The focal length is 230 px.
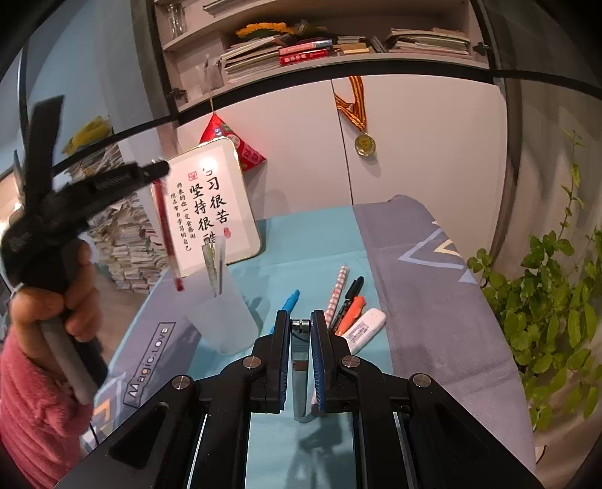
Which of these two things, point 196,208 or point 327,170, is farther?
point 327,170

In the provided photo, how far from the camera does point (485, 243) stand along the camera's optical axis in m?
0.648

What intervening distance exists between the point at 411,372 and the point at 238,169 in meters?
0.416

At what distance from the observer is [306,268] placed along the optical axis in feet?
1.223

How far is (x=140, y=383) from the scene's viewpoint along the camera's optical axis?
23.6cm

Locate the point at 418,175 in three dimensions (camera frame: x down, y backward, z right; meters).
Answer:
(-0.236, -0.581, 0.347)

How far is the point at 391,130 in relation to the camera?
1.711ft

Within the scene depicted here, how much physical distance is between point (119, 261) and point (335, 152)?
1.461 metres

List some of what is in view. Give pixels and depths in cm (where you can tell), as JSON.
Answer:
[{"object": "cup", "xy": [222, 312], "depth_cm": 22.8}, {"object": "pink checked pen", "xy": [336, 291], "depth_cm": 30.9}, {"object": "framed sign", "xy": [211, 210], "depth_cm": 40.8}, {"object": "red pen", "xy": [167, 233]}, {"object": "blue pen", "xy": [288, 300], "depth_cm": 32.0}, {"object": "orange marker", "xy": [351, 316], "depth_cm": 26.7}]

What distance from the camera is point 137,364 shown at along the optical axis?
0.265m

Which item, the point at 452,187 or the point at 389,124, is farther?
the point at 452,187

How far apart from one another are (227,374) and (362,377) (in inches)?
1.82

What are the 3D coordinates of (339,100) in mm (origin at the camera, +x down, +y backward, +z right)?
(-404, -493, 103)

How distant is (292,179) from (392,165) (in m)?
0.299

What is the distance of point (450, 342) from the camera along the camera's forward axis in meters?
0.209

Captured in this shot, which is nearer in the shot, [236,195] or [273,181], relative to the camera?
[236,195]

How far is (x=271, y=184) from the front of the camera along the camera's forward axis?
0.688m

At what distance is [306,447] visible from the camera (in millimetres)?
161
